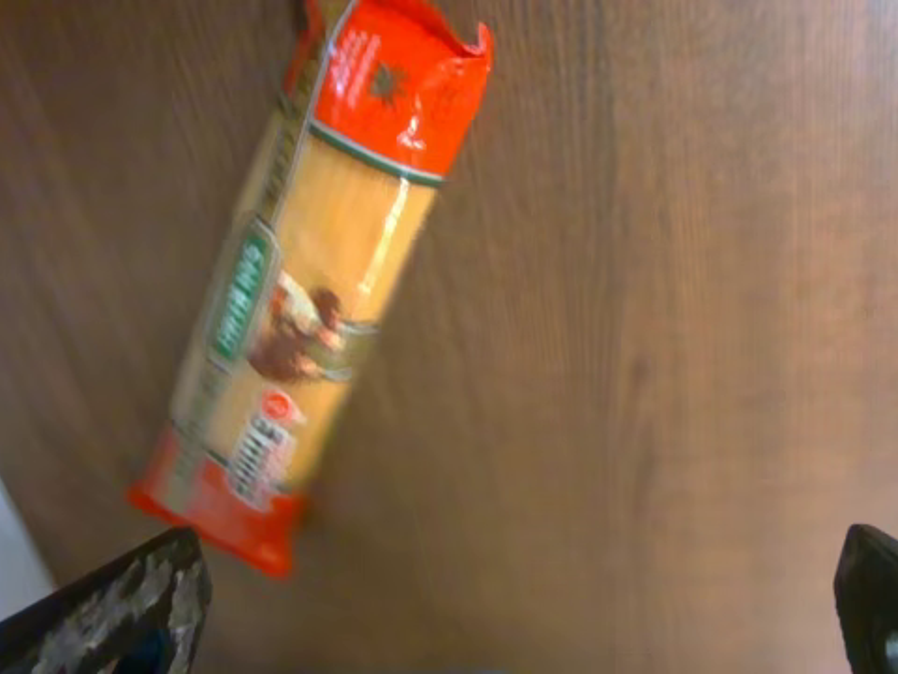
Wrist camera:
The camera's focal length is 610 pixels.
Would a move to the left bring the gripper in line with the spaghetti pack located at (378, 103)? Yes
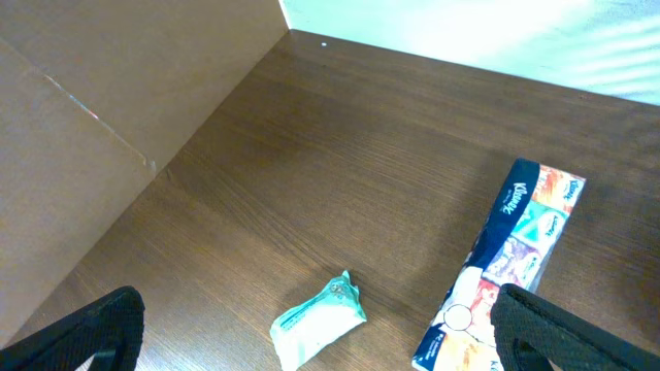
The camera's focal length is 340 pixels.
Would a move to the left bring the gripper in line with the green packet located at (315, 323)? Yes
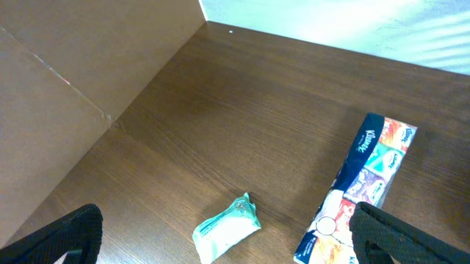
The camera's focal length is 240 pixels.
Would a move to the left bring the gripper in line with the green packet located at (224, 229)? Yes
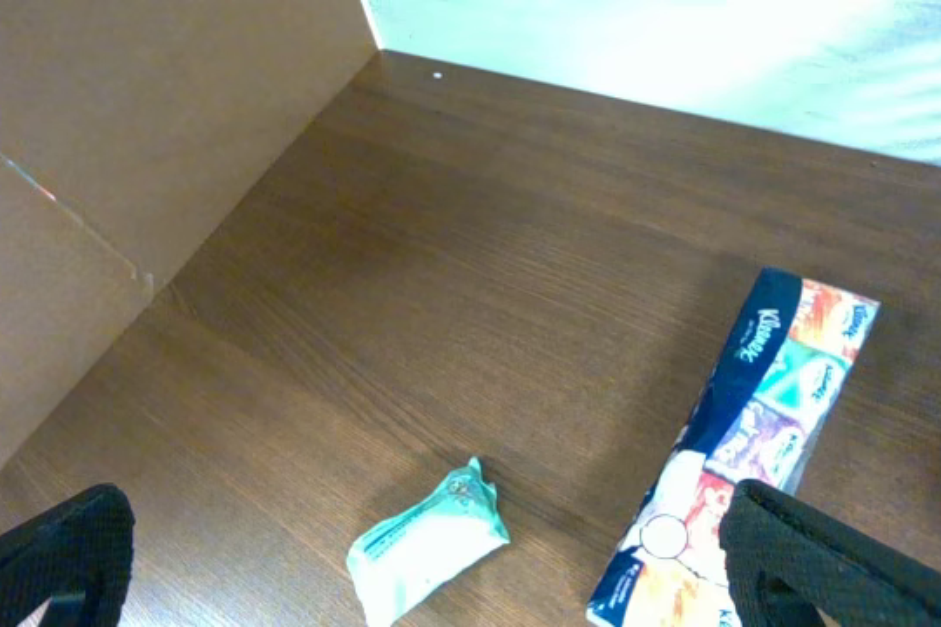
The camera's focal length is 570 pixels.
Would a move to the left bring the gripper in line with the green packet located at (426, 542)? Yes
